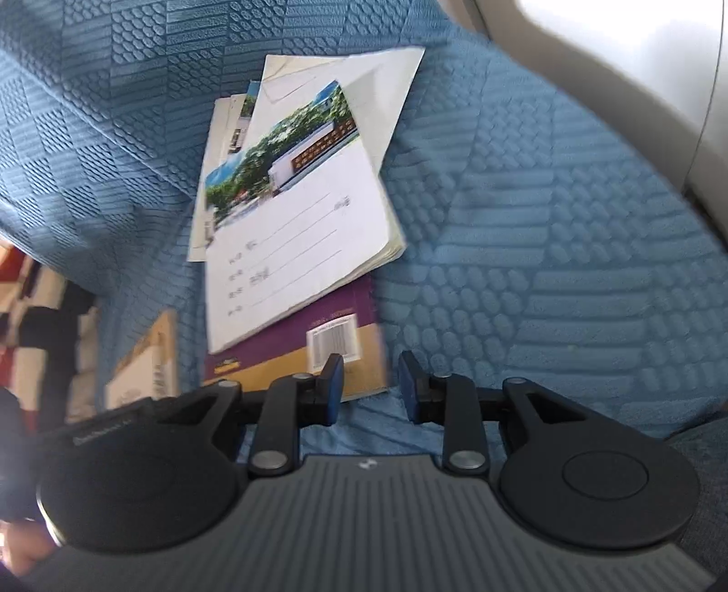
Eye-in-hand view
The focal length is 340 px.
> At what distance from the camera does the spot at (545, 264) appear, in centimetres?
Roughly 14.1 centimetres
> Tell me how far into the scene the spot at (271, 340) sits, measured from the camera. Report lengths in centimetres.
Roughly 19.9 centimetres
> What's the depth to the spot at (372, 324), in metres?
Roughly 0.168 metres
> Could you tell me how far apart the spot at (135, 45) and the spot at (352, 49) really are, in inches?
Roughly 8.6 inches
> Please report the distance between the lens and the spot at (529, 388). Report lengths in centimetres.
Roughly 8.3 centimetres
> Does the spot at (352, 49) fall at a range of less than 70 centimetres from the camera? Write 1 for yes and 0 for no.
1
